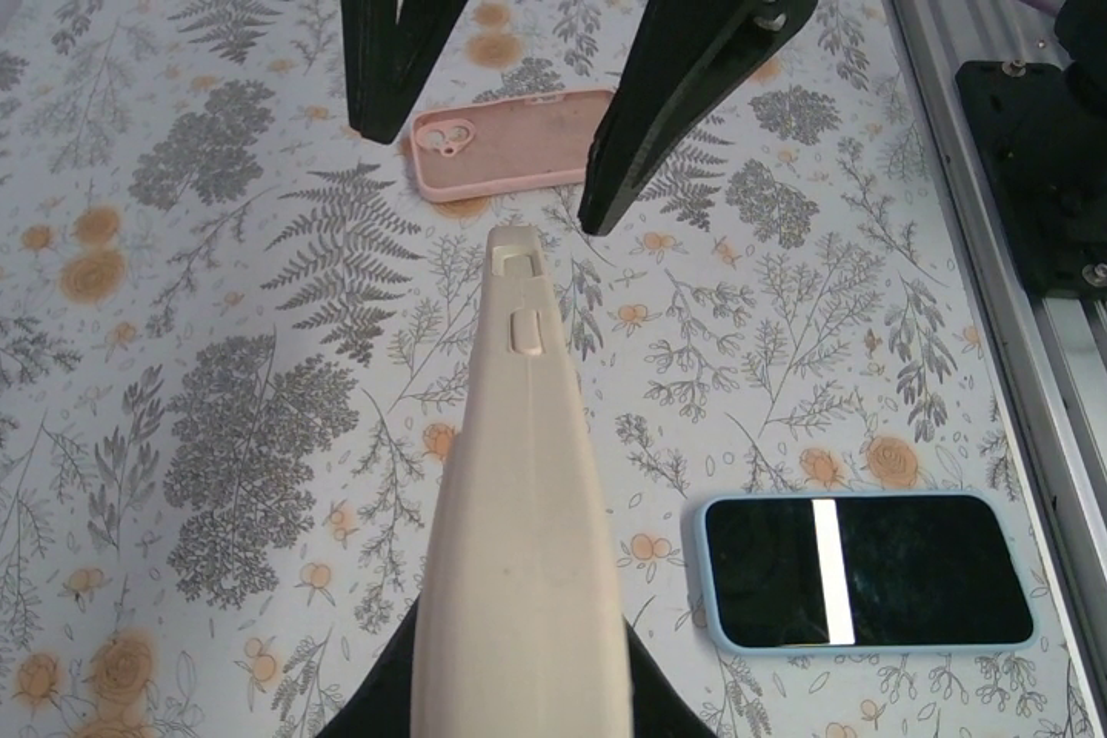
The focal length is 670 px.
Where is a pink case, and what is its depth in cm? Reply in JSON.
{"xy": [495, 146], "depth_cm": 45.8}
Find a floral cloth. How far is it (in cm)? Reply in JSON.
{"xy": [160, 280], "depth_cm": 41.4}
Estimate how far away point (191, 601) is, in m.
0.326
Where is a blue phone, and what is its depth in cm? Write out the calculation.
Position in the image: (870, 572)
Edge pixels: (702, 574), (1018, 571)
Size in the image = sqrt((1018 - 702)^2 + (574 - 571)^2) = 316 px
Real size: about 15.2 cm
Distance from the camera = focal length * real size / size in the image = 670 * 15.2 / 316 = 32.2 cm
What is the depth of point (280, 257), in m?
0.421
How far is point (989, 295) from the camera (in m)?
0.401
